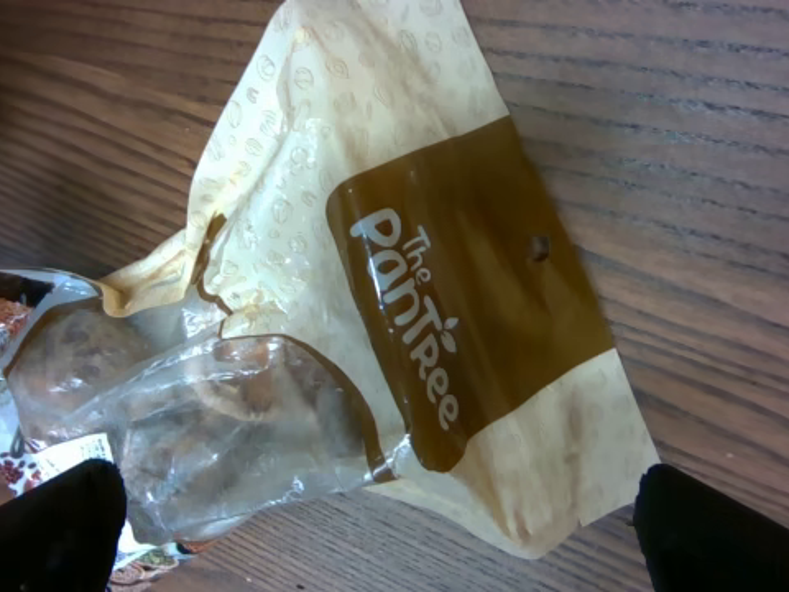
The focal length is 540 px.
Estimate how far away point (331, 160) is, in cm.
11.7
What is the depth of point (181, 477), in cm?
15.2
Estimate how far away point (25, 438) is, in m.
0.174
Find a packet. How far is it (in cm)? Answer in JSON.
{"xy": [357, 334], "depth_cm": 12.4}
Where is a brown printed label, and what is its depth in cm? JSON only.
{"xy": [466, 277], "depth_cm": 12.6}
